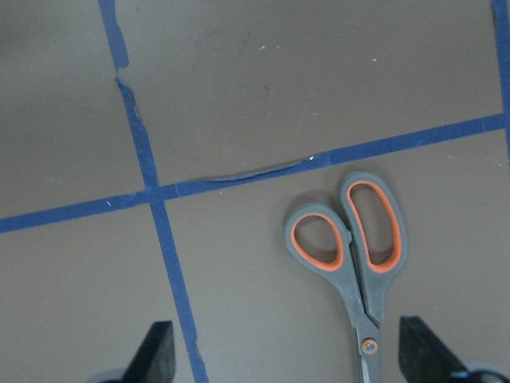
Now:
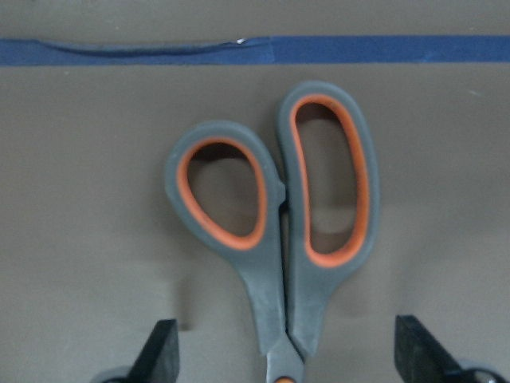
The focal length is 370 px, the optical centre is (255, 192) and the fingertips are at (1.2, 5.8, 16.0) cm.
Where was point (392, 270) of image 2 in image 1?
[421, 267]
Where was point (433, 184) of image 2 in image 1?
[436, 214]
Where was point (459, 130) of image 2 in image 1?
[446, 180]
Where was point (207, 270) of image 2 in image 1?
[311, 283]
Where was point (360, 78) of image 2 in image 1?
[382, 164]
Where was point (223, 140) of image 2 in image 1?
[312, 214]
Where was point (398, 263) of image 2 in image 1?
[424, 262]
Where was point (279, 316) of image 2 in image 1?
[359, 304]
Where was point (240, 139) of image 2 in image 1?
[321, 211]
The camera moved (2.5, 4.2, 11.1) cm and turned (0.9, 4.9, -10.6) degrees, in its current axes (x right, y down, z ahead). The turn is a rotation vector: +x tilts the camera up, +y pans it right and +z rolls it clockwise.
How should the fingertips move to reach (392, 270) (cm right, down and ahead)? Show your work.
Match in image 1: (421, 267)
Lens distortion: small
With the camera's turn undone = (421, 267) rotated by (-0.9, -4.9, 10.6) degrees = (369, 296)
Parallax in y = 296 − 270 = 26 px
Pixels from centre = 296 − 192 = 104 px
Depth = (focal length × move down − pixels from centre × move ahead) ÷ parallax = (370 × 4.2 − 104 × 11.1) ÷ 26 = (1554 − 1154.4) ÷ 26 = 399.6 ÷ 26 = 15.4 cm
Right of the camera = (x − centre x) × depth ÷ focal length = (392 − 255) × 15.4 ÷ 370 = 5.7 cm
Down from the camera = (y − centre y) × depth ÷ focal length = (270 − 192) × 15.4 ÷ 370 = 3.2 cm
From the fingertips = (right, down, depth) − fingertips = (5.7, 3.2, 15.4) − (1.2, 5.8, 16.0) = (4.5, -2.6, -0.6) cm
Between the fingers? no
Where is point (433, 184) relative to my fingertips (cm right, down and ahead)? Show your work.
Match in image 1: (436, 214)
Lens distortion: small
With the camera's turn undone = (436, 214) rotated by (-0.9, -4.9, 10.6) degrees = (391, 248)
Parallax in y = 248 − 184 = 64 px
Pixels from centre = 248 − 192 = 56 px
Depth = (focal length × move down − pixels from centre × move ahead) ÷ parallax = (370 × 4.2 − 56 × 11.1) ÷ 64 = (1554 − 621.6) ÷ 64 = 932.4 ÷ 64 = 14.6 cm
Right of the camera = (x − centre x) × depth ÷ focal length = (433 − 255) × 14.6 ÷ 370 = 7.0 cm
Down from the camera = (y − centre y) × depth ÷ focal length = (184 − 192) × 14.6 ÷ 370 = -0.3 cm
From the fingertips = (right, down, depth) − fingertips = (7.0, -0.3, 14.6) − (1.2, 5.8, 16.0) = (5.8, -6.1, -1.4) cm
Between the fingers? no
